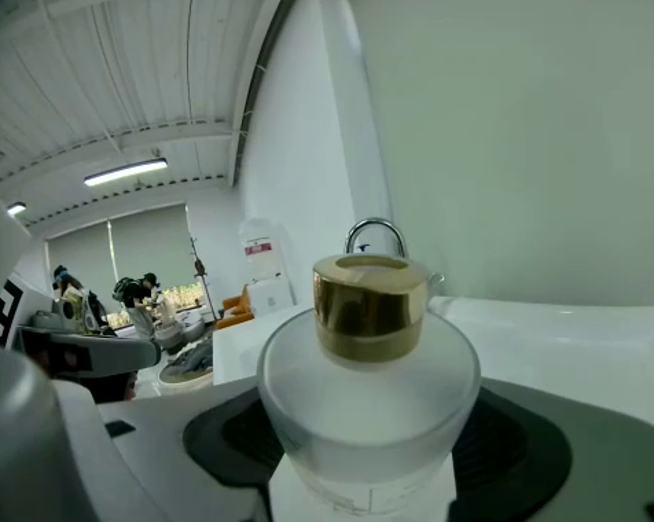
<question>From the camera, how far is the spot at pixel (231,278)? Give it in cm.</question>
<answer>391.2</answer>
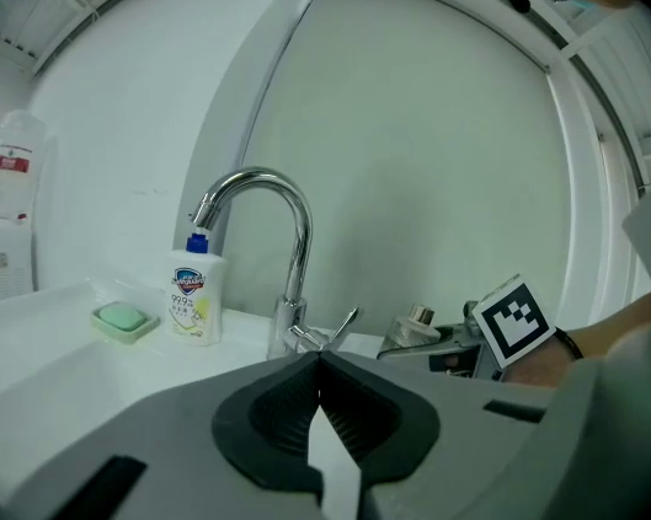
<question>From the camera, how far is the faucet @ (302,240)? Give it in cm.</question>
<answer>23.6</answer>
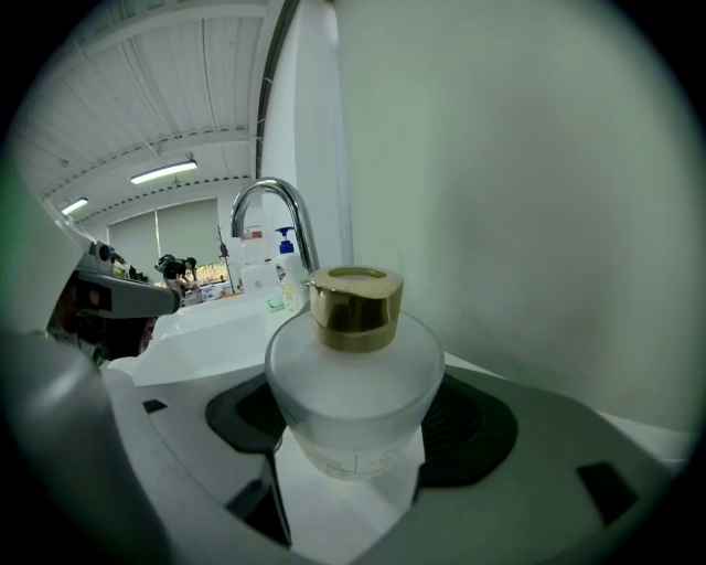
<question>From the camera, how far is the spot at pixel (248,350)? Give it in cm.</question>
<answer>42.0</answer>
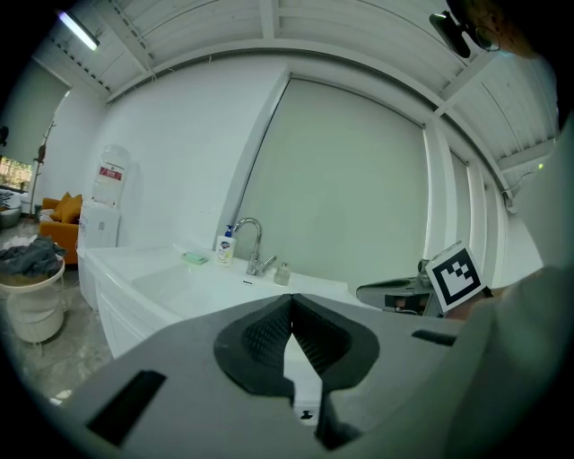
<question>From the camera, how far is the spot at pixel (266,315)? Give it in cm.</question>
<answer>7.2</answer>
